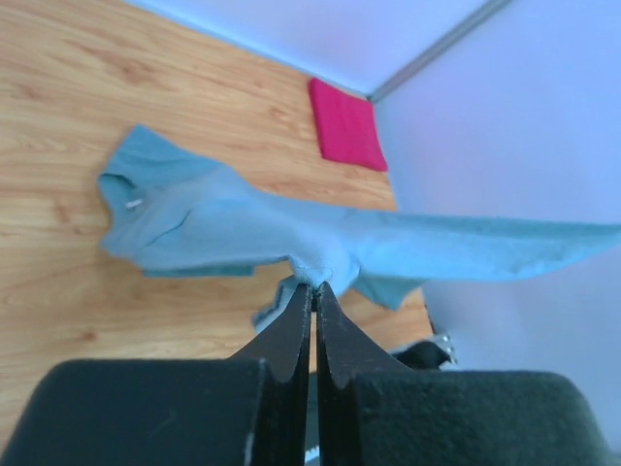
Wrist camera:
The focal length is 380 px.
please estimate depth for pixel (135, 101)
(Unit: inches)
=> approx. 24.6 in
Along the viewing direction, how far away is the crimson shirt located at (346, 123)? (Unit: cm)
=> approx. 98.3 cm
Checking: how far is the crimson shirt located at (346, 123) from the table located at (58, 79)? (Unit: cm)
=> approx. 63.1 cm
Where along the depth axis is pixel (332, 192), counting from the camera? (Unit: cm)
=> approx. 87.9 cm
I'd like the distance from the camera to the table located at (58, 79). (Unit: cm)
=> approx. 55.5 cm
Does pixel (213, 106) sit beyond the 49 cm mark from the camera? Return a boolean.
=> true
